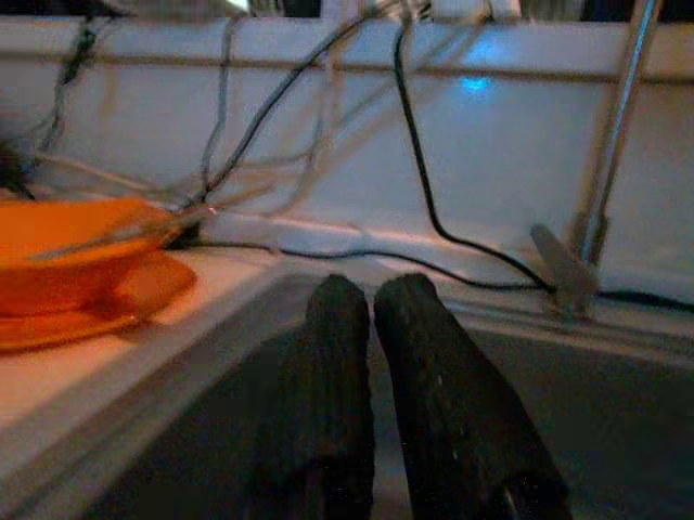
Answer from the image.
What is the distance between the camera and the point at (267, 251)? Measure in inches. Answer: 18.6 in
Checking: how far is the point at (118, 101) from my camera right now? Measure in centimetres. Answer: 49.8 cm
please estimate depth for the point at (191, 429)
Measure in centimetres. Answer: 24.0 cm
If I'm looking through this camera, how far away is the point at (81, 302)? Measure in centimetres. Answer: 31.0 cm
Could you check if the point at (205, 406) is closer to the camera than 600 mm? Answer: yes
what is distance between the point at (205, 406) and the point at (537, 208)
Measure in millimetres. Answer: 325 mm
